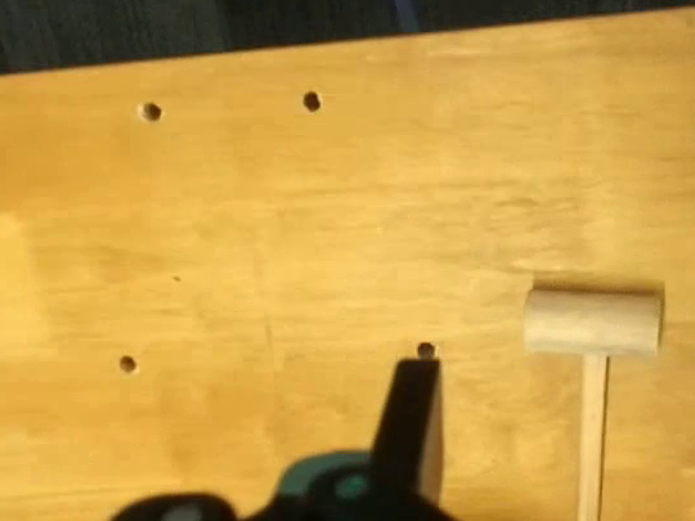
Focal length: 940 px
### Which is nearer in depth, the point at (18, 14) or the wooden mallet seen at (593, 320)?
wooden mallet seen at (593, 320)

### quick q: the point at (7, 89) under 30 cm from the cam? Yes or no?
no

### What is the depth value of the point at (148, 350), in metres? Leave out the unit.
0.516

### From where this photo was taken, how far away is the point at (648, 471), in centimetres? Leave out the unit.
45.1

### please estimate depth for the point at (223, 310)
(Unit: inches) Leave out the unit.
19.6

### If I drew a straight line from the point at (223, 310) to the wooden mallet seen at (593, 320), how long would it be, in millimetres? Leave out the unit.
191

